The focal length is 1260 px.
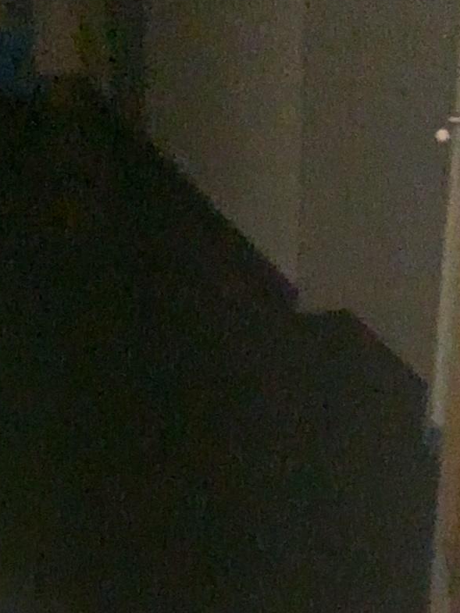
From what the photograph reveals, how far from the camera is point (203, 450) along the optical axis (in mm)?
3251

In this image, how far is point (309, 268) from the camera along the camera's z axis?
14.1ft

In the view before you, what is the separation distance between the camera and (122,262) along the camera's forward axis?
4.68 m

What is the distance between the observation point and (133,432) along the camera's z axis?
11.0 feet

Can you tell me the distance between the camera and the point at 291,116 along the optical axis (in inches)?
167

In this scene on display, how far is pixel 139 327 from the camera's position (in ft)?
13.4

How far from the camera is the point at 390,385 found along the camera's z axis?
357cm

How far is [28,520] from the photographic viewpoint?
2.90m

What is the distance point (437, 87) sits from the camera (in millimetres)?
3304
